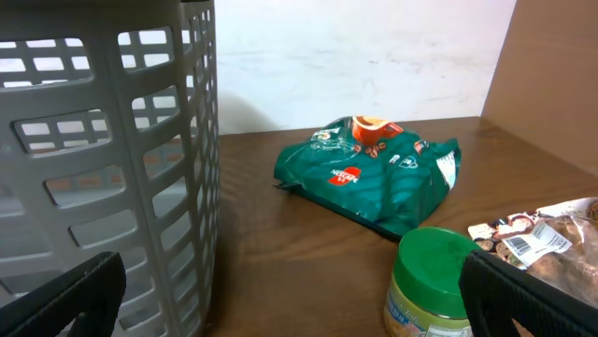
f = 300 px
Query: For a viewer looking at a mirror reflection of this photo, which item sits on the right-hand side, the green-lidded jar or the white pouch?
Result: the green-lidded jar
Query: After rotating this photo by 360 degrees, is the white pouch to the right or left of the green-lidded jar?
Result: right
